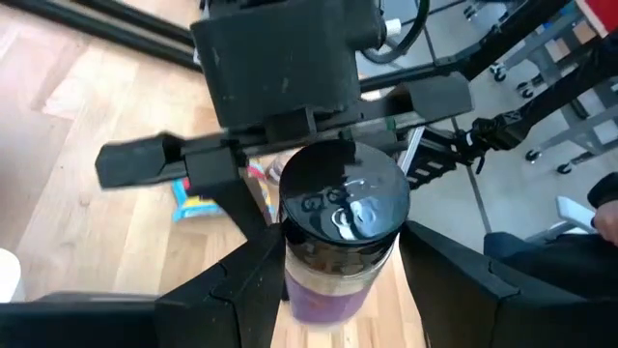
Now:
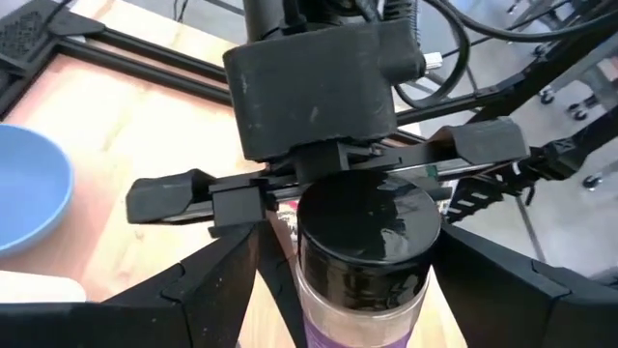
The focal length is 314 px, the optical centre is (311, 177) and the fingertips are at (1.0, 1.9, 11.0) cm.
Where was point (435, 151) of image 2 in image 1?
[393, 105]
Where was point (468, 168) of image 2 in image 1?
[423, 120]
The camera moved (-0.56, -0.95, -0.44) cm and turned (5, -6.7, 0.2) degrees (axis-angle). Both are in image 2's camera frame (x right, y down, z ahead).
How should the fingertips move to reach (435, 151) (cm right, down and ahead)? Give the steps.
Match in image 1: (393, 105)
Lens distortion: small
Without the rotation = (393, 105) rotated by (-5, 6.7, -0.2) degrees = (432, 131)
Shift in y = 131 - 151 = -20 px
Pixels from centre = 131 - 177 = -46 px
Depth = (focal length * move down - pixels from centre * move ahead) / shift = (314 * (-0.95) - (-46) * (-0.44)) / (-20) = (-298.3 - 20.24) / (-20) = -318.54 / (-20) = 15.9 cm
Right of the camera = (x - centre x) * depth / focal length = (435 - 311) * 15.9 / 314 = 6.3 cm
Down from the camera = (y - centre y) * depth / focal length = (151 - 177) * 15.9 / 314 = -1.3 cm
Offset = (right, down, depth) - fingertips = (6.3, -1.3, 15.9) - (1.0, 1.9, 11.0) = (5.3, -3.2, 4.9) cm
Is that point where the fingertips would close? no
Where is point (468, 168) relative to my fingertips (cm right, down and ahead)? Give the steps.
Match in image 1: (423, 120)
Lens distortion: small
Without the rotation = (423, 120) rotated by (-5, 6.7, -0.2) degrees = (465, 145)
Shift in y = 145 - 168 = -23 px
Pixels from centre = 145 - 177 = -32 px
Depth = (focal length * move down - pixels from centre * move ahead) / shift = (314 * (-0.95) - (-32) * (-0.44)) / (-23) = (-298.3 - 14.08) / (-23) = -312.38 / (-23) = 13.6 cm
Right of the camera = (x - centre x) * depth / focal length = (468 - 311) * 13.6 / 314 = 6.8 cm
Down from the camera = (y - centre y) * depth / focal length = (168 - 177) * 13.6 / 314 = -0.4 cm
Offset = (right, down, depth) - fingertips = (6.8, -0.4, 13.6) - (1.0, 1.9, 11.0) = (5.8, -2.3, 2.6) cm
Is that point where the fingertips would close? no
